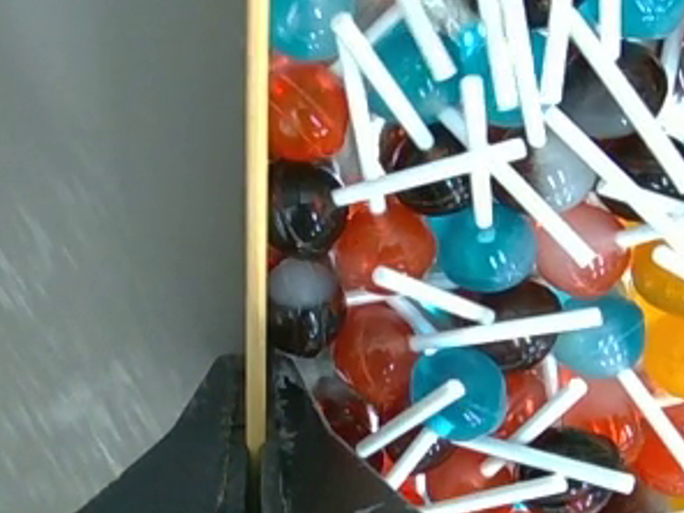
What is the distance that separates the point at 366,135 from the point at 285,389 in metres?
0.036

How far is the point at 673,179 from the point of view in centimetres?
12.8

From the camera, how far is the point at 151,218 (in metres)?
0.143

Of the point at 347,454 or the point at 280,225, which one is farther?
the point at 280,225

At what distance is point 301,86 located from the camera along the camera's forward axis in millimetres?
122

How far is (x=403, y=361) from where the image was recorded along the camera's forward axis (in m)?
0.135

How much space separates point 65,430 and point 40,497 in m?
0.015

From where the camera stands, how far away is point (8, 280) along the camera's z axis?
14.5 cm

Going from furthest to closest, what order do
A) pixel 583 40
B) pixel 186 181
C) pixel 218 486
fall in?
pixel 186 181 > pixel 583 40 > pixel 218 486

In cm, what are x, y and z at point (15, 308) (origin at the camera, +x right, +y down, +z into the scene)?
(-5.5, 0.9, 14.7)

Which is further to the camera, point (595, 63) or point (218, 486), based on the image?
point (595, 63)

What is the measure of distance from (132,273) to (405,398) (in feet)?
0.159

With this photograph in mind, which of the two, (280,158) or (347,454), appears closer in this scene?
(347,454)

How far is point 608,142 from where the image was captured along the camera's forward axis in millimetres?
127

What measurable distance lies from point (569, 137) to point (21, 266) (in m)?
0.087

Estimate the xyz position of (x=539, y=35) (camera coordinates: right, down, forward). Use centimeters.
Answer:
(2.5, -2.8, 11.9)

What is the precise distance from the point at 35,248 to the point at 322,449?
0.221ft

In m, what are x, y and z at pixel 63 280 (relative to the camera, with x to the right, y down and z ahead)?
(-0.046, 0.004, 0.146)

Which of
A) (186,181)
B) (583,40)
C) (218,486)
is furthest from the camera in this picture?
(186,181)

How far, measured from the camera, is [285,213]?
12.6cm

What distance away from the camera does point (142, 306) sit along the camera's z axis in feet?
0.486

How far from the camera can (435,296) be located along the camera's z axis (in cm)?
13.0
